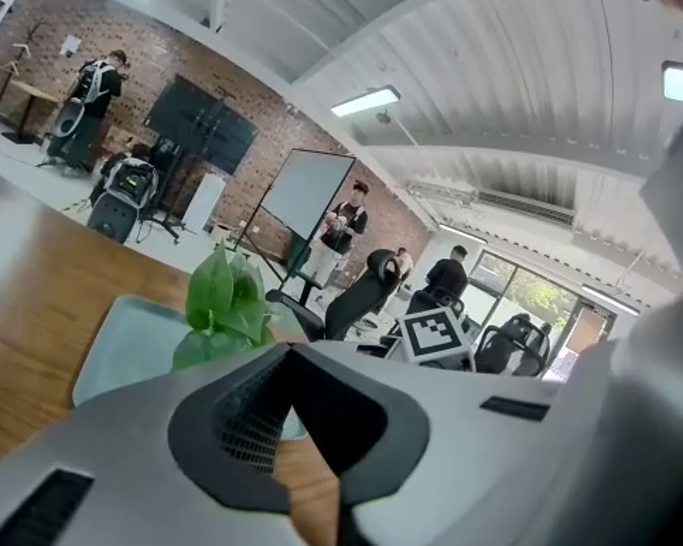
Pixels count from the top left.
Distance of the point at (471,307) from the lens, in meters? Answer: ~5.182 meters
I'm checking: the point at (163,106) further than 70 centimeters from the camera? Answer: yes
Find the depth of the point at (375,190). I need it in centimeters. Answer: ~440.6 centimeters
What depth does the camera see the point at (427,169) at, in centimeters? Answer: ~375.4 centimeters
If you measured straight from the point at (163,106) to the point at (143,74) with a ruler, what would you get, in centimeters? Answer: ~117.6 centimeters
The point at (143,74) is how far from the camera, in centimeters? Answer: ~129.8 centimeters
